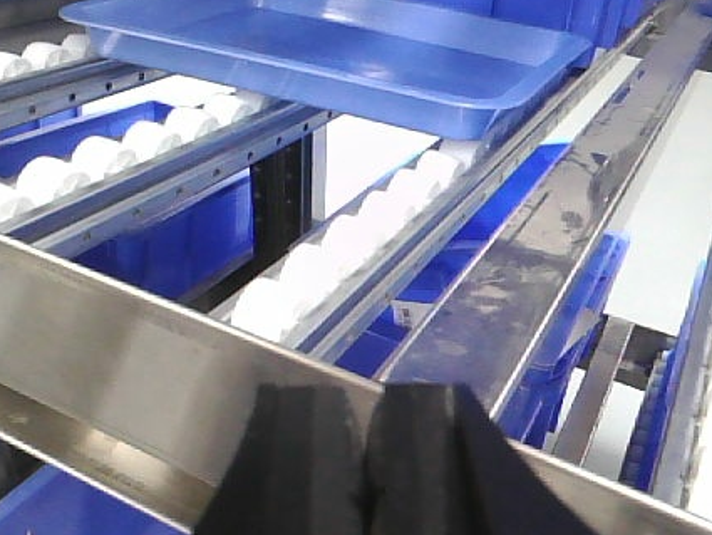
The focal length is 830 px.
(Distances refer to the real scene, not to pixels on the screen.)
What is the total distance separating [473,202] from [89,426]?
0.785 ft

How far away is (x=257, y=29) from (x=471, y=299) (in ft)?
1.360

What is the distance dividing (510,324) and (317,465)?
8.84 inches

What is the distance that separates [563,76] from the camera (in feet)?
2.076

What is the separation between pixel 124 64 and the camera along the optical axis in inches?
23.60

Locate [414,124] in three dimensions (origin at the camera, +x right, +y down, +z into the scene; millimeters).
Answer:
(35, -85, 488)

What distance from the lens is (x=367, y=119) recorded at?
0.514 meters

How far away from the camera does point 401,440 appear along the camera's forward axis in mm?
99

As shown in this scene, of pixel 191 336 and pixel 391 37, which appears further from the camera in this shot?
pixel 391 37

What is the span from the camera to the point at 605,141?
1.579 ft

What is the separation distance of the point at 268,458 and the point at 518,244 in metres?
0.284

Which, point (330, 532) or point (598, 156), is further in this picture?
point (598, 156)

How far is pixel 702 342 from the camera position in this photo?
1.179 ft

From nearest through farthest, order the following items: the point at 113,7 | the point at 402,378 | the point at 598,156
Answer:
the point at 402,378 < the point at 598,156 < the point at 113,7

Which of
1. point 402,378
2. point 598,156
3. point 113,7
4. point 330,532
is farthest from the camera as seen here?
point 113,7

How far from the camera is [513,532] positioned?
0.078 m

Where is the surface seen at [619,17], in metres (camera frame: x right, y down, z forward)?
(0.224, -0.213, 0.696)

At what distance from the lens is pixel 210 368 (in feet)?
0.949

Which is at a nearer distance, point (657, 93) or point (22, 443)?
point (22, 443)

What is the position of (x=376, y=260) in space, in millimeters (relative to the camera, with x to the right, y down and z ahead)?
(9, -3, 383)

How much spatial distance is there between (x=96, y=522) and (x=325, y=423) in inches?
28.88

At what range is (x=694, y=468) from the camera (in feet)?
0.936

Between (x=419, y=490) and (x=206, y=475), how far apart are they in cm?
23.0
